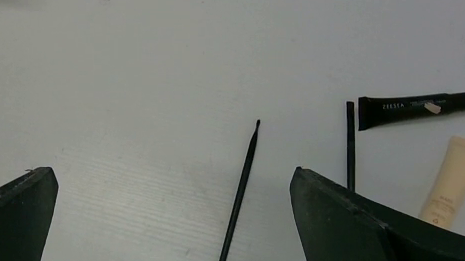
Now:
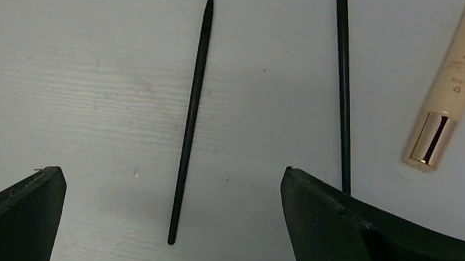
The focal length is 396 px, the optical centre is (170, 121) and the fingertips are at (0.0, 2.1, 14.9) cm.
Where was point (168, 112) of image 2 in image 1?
[216, 210]
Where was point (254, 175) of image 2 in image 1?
out of view
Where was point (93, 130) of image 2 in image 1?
[159, 217]
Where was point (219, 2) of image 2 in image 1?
[261, 136]
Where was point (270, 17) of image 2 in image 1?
[297, 151]
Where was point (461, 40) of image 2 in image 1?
[439, 185]
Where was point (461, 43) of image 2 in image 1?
[439, 187]
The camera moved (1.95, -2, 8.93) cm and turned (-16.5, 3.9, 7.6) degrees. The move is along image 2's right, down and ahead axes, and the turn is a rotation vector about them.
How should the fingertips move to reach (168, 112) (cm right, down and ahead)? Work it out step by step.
Match in image 1: (216, 210)
Lens distortion: small
Corrected for the turn = (216, 210) rotated by (16.5, -3.9, -7.6) degrees = (192, 90)
Shift in x = 192 - 168 = 24 px
Pixels from centre = 192 - 170 = 22 px
Depth = (focal length * move right - pixels from centre * move ahead) / shift = (396 * 1.95 - 22 * 8.93) / 24 = (772.2 - 196.46) / 24 = 575.74 / 24 = 24.0 cm
Right of the camera = (x - centre x) * depth / focal length = (168 - 170) * 24.0 / 396 = -0.1 cm
Down from the camera = (y - centre y) * depth / focal length = (112 - 121) * 24.0 / 396 = -0.5 cm
Offset = (right, down, depth) - fingertips = (-0.1, -0.5, 24.0) - (0.0, 2.1, 14.9) = (-0.1, -2.6, 9.1) cm
Would the fingertips close on that exact spot? no
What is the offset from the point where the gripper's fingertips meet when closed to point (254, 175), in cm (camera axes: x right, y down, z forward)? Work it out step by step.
Match in image 1: out of view, so can't triangulate
Depth by eye: about 23.0 cm
Right of the camera = (x - centre x) * depth / focal length = (254 - 170) * 23.0 / 396 = 4.9 cm
Down from the camera = (y - centre y) * depth / focal length = (175 - 121) * 23.0 / 396 = 3.1 cm
Offset = (right, down, depth) - fingertips = (4.9, 3.1, 23.0) - (0.0, 2.1, 14.9) = (4.9, 1.0, 8.1) cm
Would the fingertips close on that exact spot? no
